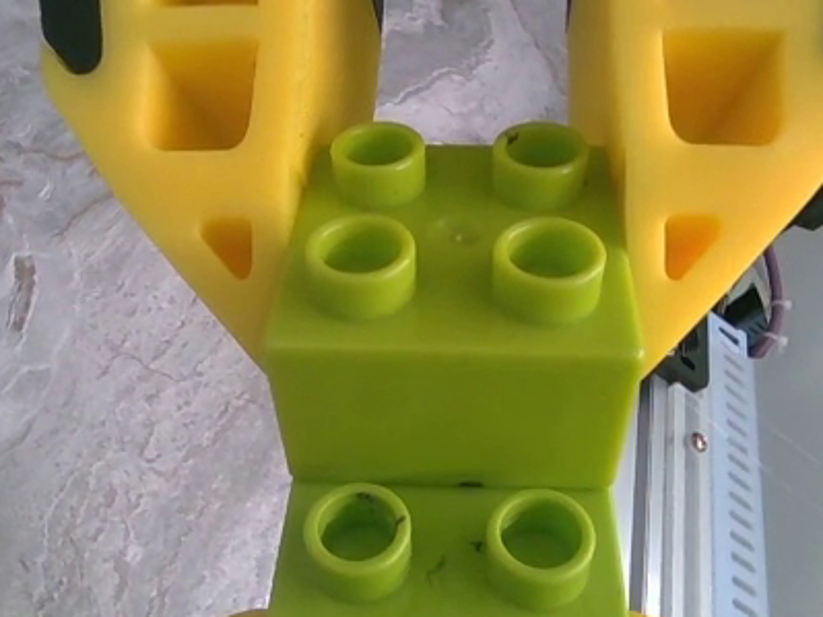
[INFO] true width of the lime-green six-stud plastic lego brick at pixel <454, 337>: 3.0 cm
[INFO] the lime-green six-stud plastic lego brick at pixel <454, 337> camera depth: 6.7 cm
